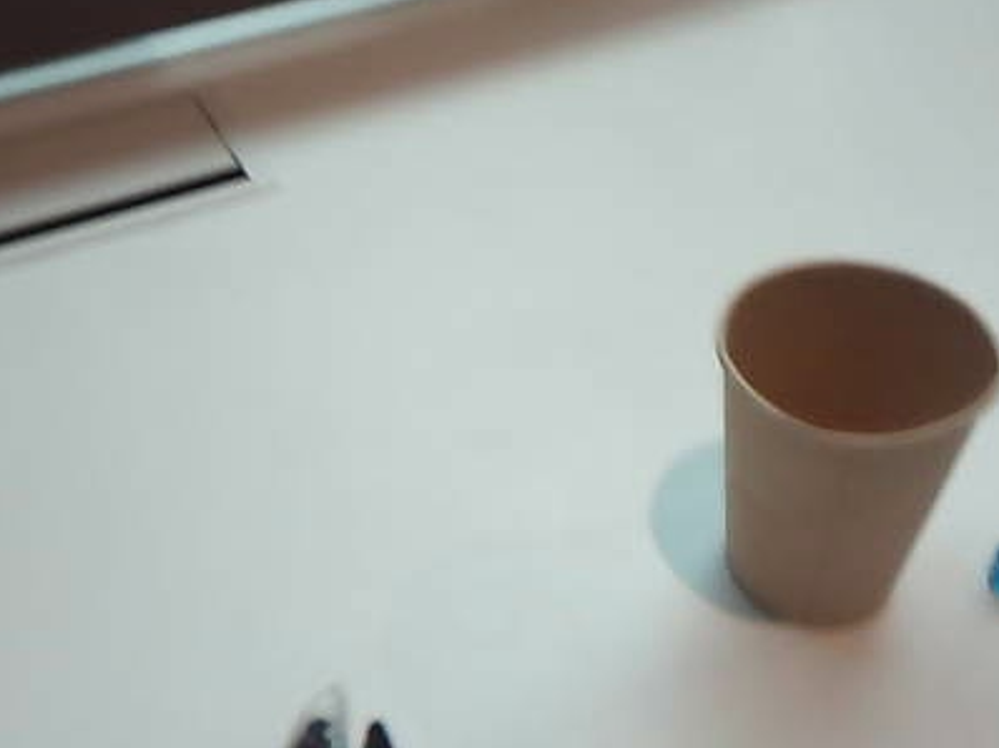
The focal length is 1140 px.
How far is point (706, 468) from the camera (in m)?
0.402
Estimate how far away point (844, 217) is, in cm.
51.2
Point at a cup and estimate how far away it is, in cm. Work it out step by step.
Pixel: (864, 372)
Opposite edges: (739, 583), (902, 275)
Apparent span = √((902 − 739)² + (583 − 275)²) = 348 px
True span ≈ 10.6 cm
Distance from the camera = focal length × true span / apparent span = 1140 × 10.6 / 348 = 34.7 cm
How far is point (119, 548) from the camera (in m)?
0.386
